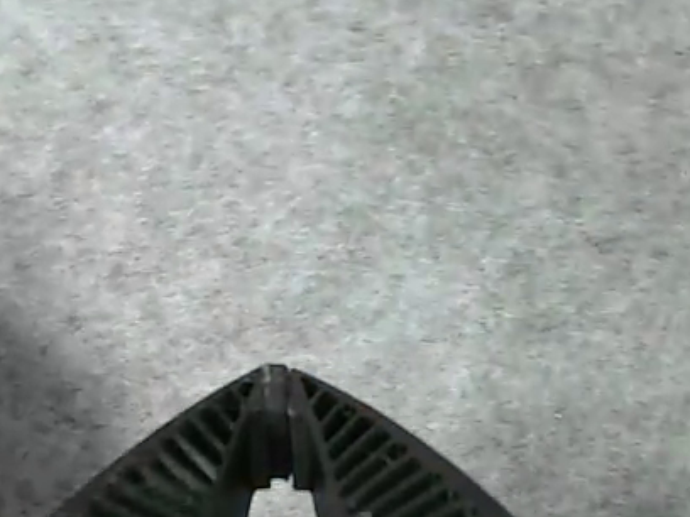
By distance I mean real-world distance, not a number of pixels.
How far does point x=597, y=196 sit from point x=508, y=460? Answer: The segment joining point x=508, y=460 and point x=597, y=196 has a length of 7.3 cm.
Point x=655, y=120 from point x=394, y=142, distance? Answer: Straight-line distance, point x=655, y=120 to point x=394, y=142: 6.7 cm.
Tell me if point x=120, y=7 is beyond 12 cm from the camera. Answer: Yes
